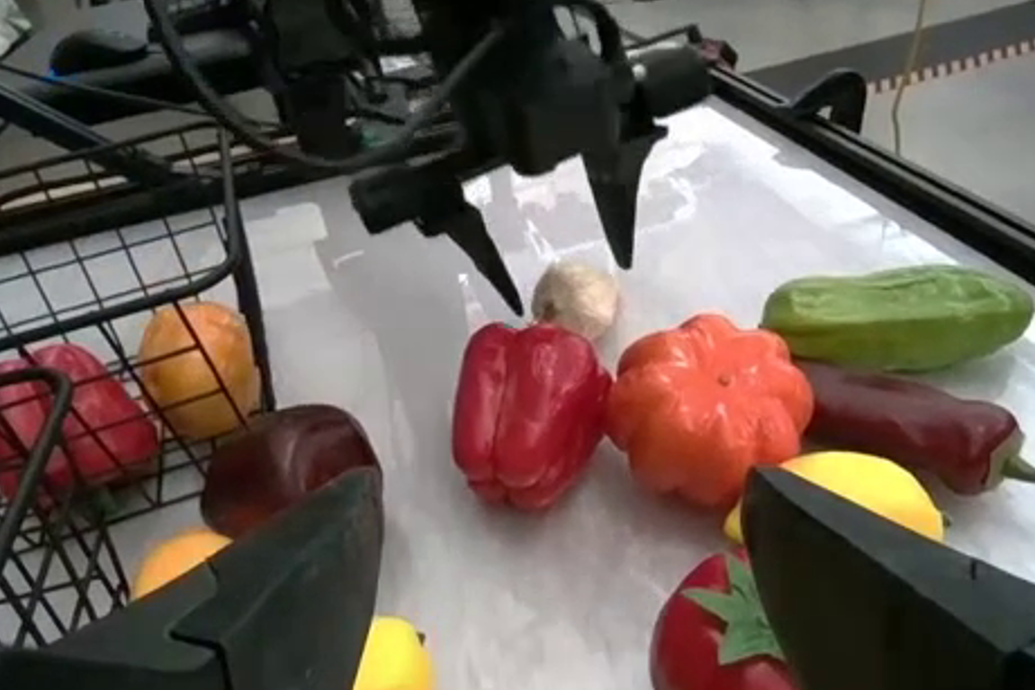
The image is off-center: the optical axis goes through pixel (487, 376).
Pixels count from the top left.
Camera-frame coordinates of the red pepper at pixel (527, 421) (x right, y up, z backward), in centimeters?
(1.3, -1.7, -30.6)

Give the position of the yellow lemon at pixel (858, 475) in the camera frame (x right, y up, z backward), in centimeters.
(13.0, -3.4, -26.1)

